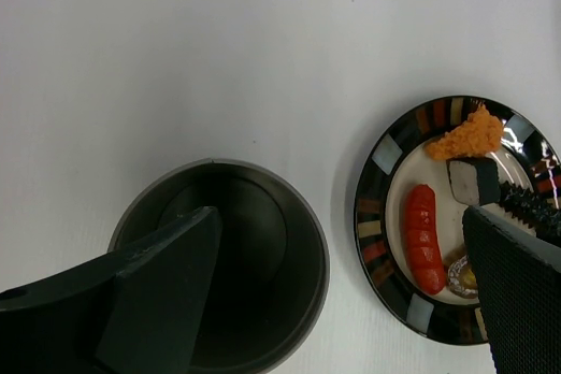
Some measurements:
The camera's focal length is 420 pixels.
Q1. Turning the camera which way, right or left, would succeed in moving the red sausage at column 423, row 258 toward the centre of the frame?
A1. right

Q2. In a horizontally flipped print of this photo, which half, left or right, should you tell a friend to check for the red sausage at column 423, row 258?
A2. left

